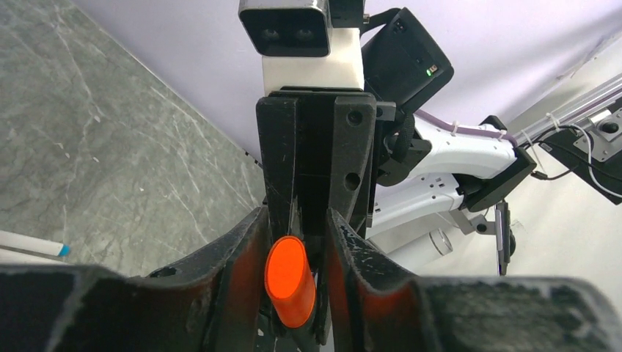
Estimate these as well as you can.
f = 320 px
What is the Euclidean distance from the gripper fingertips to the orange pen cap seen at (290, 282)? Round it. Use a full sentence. Measured at the fingertips, my distance to the orange pen cap seen at (290, 282) is 4 centimeters.
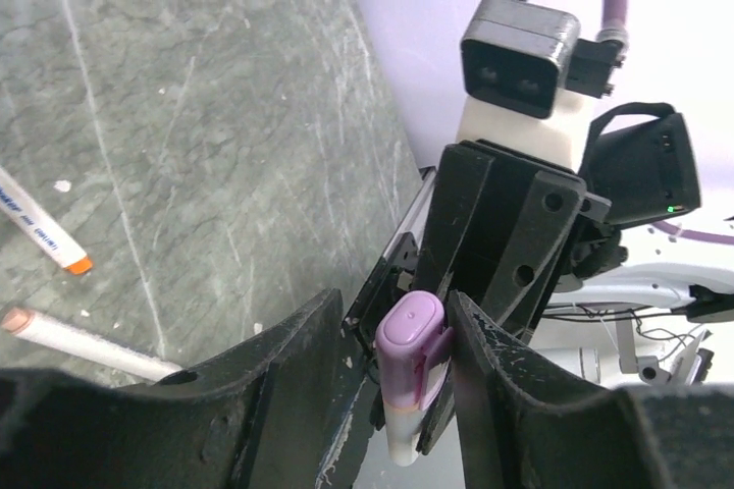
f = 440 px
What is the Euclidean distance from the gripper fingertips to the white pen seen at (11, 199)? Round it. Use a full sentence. Measured at the fingertips, my distance to the white pen seen at (11, 199) is 19 centimeters.
